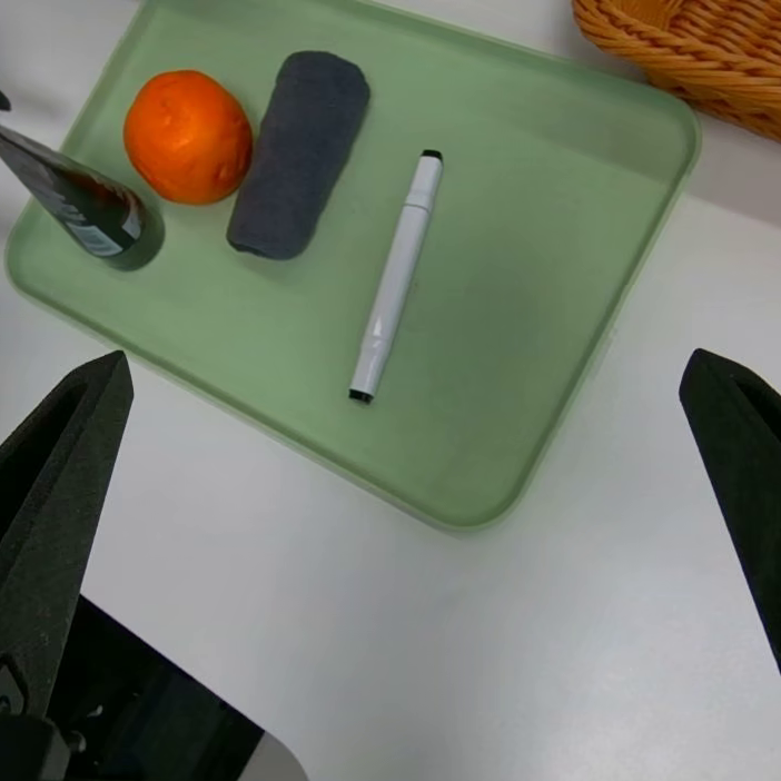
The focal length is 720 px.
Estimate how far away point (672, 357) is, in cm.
37.5
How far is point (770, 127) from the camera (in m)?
0.373
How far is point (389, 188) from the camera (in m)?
0.435
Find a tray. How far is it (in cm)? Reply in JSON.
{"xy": [565, 142], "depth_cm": 41.1}
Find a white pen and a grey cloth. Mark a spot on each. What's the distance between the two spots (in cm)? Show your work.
White pen: pixel (403, 259), depth ≈ 40.7 cm
Grey cloth: pixel (323, 90), depth ≈ 40.8 cm
Difference in the image plane ≈ 10.6 cm
Depth difference = 40.8 − 40.7 = 0.1 cm
Straight-line distance = √(difference in the image plane² + depth difference²) = √(10.6² + 0.1²) = 10.6 cm
